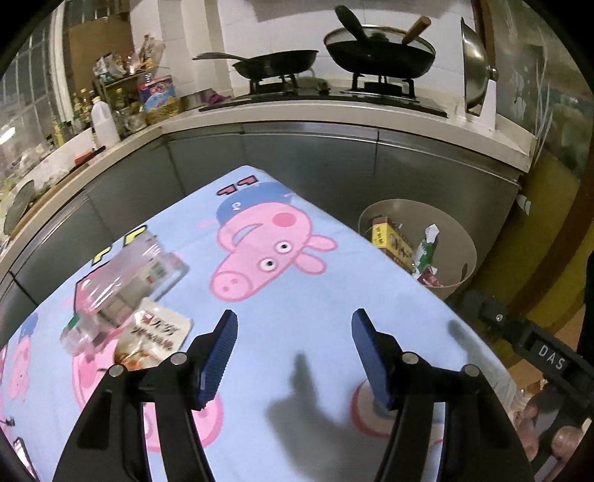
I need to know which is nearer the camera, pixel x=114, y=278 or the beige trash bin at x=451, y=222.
Pixel x=114, y=278.
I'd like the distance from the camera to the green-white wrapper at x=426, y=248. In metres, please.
0.358m.
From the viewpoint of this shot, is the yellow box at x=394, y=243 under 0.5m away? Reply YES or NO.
YES.
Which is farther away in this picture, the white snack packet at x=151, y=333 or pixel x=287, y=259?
Pixel x=287, y=259.
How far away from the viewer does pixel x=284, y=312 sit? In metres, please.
0.231m.
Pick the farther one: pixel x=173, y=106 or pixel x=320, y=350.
Pixel x=173, y=106.
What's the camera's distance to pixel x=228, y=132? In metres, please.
0.589m.
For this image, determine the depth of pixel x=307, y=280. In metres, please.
0.256m.
